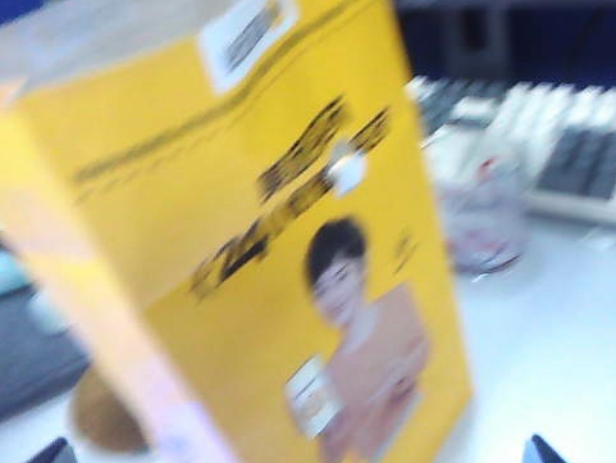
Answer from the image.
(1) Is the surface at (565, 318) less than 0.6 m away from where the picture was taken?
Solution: Yes.
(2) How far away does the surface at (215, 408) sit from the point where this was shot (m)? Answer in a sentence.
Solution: It's 0.204 m away.
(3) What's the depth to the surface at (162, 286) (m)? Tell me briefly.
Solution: 0.176 m from the camera.
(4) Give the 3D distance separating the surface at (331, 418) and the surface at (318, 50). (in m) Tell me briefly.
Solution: Somewhere around 0.150 m.
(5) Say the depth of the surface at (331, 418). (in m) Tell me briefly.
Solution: About 0.249 m.
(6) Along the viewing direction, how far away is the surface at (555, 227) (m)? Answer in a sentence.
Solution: Its depth is about 0.464 m.
